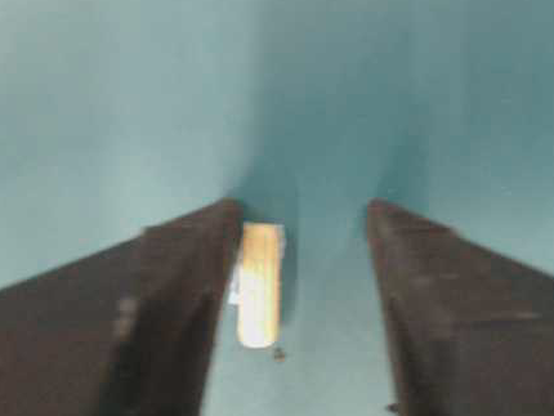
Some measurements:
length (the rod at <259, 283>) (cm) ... 2.3
